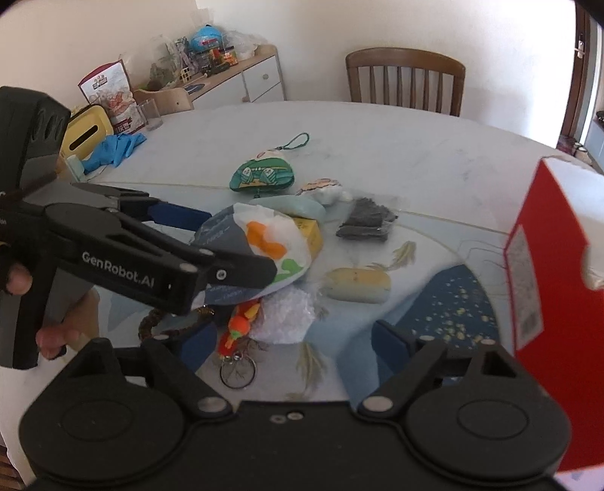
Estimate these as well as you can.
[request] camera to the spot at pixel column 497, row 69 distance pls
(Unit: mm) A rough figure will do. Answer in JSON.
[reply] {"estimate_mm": 737}
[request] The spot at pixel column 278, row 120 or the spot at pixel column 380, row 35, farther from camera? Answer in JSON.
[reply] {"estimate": "spot at pixel column 380, row 35"}
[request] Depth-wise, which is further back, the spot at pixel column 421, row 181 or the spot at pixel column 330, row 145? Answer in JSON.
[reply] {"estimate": "spot at pixel column 330, row 145"}
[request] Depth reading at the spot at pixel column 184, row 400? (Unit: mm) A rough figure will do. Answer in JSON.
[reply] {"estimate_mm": 53}
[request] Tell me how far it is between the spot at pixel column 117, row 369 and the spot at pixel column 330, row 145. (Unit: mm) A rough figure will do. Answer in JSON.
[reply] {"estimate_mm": 391}
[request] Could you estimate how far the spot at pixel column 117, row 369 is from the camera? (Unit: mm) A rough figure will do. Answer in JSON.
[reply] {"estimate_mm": 58}
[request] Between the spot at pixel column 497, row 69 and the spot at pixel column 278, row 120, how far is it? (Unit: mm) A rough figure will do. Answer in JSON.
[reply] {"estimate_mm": 966}
